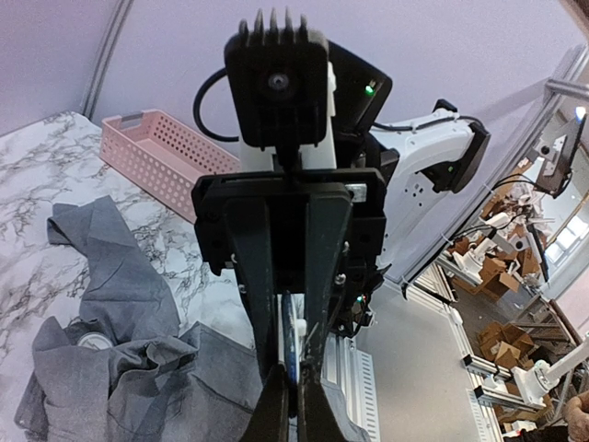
Seen from the camera, the spot at x=79, y=89 lies at a depth of 63.0cm.
Taking depth into account, the spot at x=544, y=77 and the spot at x=195, y=343 are 93.4cm apart.
The distance from the camera to the spot at x=535, y=266 is 364.3cm.
Going straight from the spot at x=535, y=266 to the spot at x=556, y=122 covers 430.7cm.
The range from the camera to the spot at x=351, y=62 is 18.4cm.
